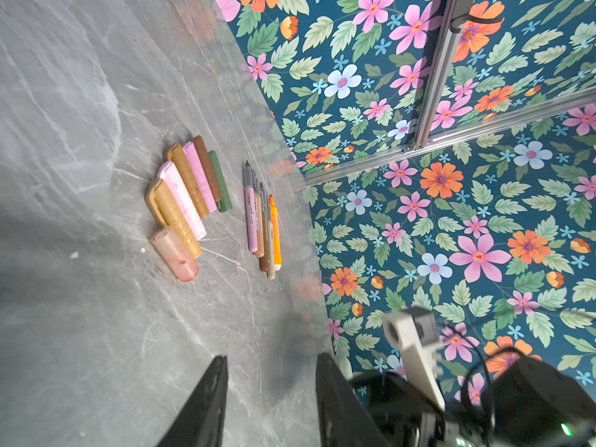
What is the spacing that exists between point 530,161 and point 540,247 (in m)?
0.242

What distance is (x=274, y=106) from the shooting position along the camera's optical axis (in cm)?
63.6

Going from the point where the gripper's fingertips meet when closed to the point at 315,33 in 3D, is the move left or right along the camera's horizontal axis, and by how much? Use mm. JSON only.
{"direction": "right", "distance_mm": 41}

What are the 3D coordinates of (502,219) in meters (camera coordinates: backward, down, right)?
(-0.786, -0.010, 0.587)

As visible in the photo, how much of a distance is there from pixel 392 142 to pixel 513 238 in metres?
0.429

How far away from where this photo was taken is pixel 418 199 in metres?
0.865

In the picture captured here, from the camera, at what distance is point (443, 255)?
80.0cm

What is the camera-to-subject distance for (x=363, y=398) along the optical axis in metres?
0.072

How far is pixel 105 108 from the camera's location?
0.460 feet

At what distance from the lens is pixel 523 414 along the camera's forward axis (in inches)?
9.57

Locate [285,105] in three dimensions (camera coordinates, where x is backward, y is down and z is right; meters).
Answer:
(-0.641, -0.282, -0.038)

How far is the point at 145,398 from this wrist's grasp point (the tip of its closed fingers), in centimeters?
8.9

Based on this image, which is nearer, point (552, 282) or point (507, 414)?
point (507, 414)

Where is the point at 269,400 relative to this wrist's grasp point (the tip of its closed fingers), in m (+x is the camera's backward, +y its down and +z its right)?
(-0.178, 0.131, -0.022)

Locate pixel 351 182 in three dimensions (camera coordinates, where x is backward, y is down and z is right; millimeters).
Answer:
(-943, -138, 187)

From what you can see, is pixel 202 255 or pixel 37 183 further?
pixel 202 255

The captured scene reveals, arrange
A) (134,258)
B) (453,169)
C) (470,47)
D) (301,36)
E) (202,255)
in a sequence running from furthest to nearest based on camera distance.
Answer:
(453,169) → (470,47) → (301,36) → (202,255) → (134,258)

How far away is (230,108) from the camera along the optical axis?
34.1 centimetres

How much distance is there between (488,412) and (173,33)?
472mm

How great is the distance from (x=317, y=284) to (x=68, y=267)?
64.6 cm

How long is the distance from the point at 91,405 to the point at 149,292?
0.184 feet

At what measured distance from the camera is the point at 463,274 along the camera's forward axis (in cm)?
77.3

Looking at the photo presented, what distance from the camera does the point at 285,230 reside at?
49.5cm

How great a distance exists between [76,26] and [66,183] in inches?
3.65

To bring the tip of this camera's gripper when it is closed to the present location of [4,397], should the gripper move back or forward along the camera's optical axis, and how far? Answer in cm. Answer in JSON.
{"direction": "back", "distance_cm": 1.7}

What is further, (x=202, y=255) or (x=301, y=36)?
(x=301, y=36)

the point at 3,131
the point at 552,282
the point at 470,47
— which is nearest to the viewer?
the point at 3,131
